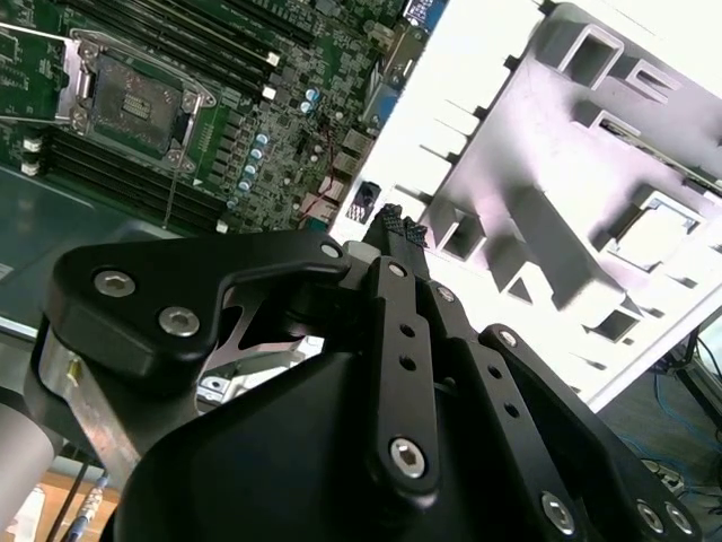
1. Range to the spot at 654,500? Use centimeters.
7.9 cm
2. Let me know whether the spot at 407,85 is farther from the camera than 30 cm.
No
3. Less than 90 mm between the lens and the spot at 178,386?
Yes
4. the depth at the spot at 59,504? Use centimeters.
78.4 cm
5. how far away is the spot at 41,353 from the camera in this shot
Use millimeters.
80 mm
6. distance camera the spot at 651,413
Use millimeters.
1690 mm
